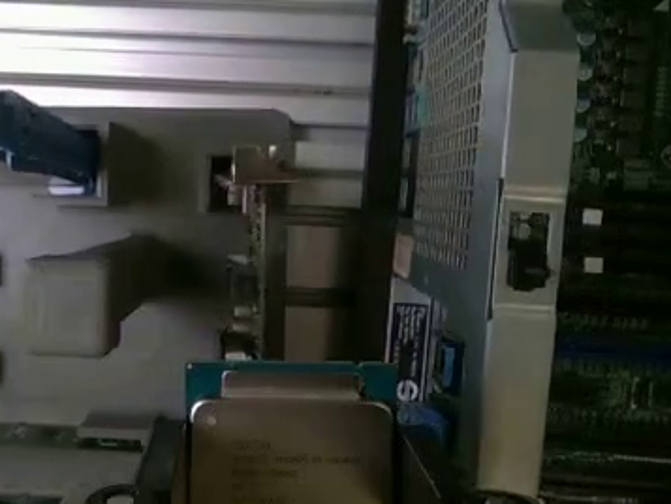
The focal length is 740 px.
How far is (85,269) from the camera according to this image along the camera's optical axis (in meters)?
0.21

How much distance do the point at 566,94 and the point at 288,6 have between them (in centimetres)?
19.3

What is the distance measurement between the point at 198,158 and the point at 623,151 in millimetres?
190

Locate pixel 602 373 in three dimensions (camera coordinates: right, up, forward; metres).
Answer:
(0.121, -0.055, 0.359)

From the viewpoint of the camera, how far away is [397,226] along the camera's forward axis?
1.095 ft

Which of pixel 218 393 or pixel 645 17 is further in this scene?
pixel 645 17

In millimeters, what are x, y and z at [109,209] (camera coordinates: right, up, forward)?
(-107, 20, 341)

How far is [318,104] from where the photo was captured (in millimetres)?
354

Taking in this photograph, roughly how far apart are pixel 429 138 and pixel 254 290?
0.09 meters

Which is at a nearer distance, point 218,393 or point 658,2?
point 218,393

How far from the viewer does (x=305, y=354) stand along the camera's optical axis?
0.35 m

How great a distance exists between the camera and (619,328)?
35.7cm

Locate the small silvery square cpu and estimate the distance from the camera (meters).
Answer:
(290, 482), 0.142 meters

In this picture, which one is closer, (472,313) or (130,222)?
(472,313)

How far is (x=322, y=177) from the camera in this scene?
356 mm

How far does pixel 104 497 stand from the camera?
0.10 m

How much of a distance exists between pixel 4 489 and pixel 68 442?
0.163 ft

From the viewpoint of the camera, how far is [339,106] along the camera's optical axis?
0.35m
